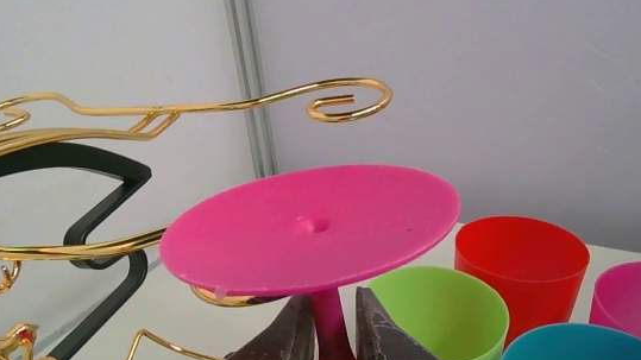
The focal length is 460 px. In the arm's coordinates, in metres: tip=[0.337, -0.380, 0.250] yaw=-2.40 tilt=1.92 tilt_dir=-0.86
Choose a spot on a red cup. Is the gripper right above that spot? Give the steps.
Red cup: pixel (532, 259)
Where the gripper would land: (334, 299)
Gap right in the image: about 0.133 m
Gap up in the image: about 0.160 m
Image right, in the arm's axes = (cos(yaw), sin(yaw)) = (cos(-2.40), sin(-2.40)) = (-0.737, -0.675)
Image up, in the arm's axes = (-sin(yaw), cos(yaw)) = (0.675, -0.737)
Move = gap right * image right + gap up * image up = 0.133 * (-0.737, -0.675) + 0.160 * (0.675, -0.737) = (0.010, -0.208) m
New position = tip + move = (0.337, -0.380) + (0.010, -0.208) = (0.347, -0.588) m
Distance to move = sqrt(0.010^2 + (-0.208)^2) = 0.208 m
Lined up (within 0.02 m)? 0.208 >= 0.02, so no
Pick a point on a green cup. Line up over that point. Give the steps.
Green cup: pixel (447, 309)
Where the gripper would land: (334, 299)
Gap right in the image: about 0.062 m
Gap up in the image: about 0.109 m (as if seen from straight overhead; perspective puts the point's pixel below the landing spot)
Image right, in the arm's axes = (cos(yaw), sin(yaw)) = (cos(-2.40), sin(-2.40)) = (-0.737, -0.675)
Image up, in the arm's axes = (-sin(yaw), cos(yaw)) = (0.675, -0.737)
Move = gap right * image right + gap up * image up = 0.062 * (-0.737, -0.675) + 0.109 * (0.675, -0.737) = (0.028, -0.122) m
New position = tip + move = (0.337, -0.380) + (0.028, -0.122) = (0.365, -0.502) m
Distance to move = sqrt(0.028^2 + (-0.122)^2) = 0.125 m
Lined up before the move (within 0.02 m)? 0.125 >= 0.02, so no
